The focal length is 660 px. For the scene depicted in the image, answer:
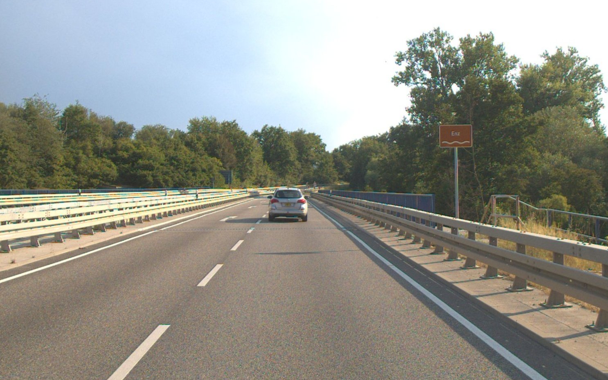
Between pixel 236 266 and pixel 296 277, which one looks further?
pixel 236 266

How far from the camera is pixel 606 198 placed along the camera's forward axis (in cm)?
6905

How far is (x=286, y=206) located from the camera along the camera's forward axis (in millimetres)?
28664

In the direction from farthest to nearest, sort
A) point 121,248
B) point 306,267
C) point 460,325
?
point 121,248 → point 306,267 → point 460,325

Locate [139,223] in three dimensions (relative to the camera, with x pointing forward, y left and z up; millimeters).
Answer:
(25774, 6416, -1225)

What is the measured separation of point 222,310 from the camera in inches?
327

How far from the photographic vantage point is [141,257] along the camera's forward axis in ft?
46.9

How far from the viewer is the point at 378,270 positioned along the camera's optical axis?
12243 mm

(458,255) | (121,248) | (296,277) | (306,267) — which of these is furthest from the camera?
(121,248)

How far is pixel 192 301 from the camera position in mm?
8738

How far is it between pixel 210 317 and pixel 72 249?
9.10 m

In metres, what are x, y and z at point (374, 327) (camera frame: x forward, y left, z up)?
(7.22, -0.77, -1.44)

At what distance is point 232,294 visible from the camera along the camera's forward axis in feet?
30.8

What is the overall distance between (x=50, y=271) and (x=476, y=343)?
26.6 feet

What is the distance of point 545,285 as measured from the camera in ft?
31.2

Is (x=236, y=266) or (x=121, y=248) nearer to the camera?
(x=236, y=266)

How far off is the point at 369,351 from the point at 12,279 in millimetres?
6936

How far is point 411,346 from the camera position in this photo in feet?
20.8

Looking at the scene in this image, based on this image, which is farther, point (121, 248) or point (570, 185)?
point (570, 185)

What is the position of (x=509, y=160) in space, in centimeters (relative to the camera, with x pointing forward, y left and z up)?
(6368, -1983, 266)

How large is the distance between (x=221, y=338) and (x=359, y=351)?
1.46 metres

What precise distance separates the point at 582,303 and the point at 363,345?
340 cm

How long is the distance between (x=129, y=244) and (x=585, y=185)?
5086 cm
